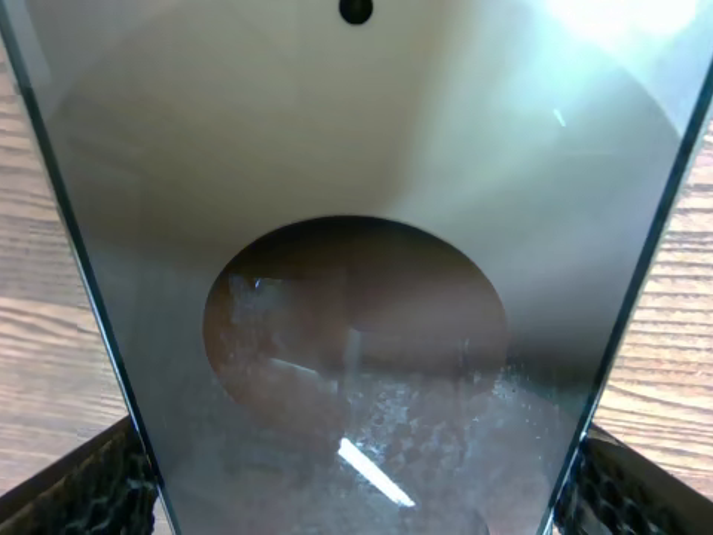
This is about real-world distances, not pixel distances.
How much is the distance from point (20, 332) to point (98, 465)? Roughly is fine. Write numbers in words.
Nineteen centimetres

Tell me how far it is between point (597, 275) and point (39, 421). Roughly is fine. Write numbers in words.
Twenty-eight centimetres

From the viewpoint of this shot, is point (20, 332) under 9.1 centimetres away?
No

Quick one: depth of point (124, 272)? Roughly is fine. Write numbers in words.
Seven centimetres

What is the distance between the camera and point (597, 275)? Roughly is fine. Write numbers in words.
Six centimetres

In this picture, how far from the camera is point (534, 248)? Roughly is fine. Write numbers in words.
Six centimetres

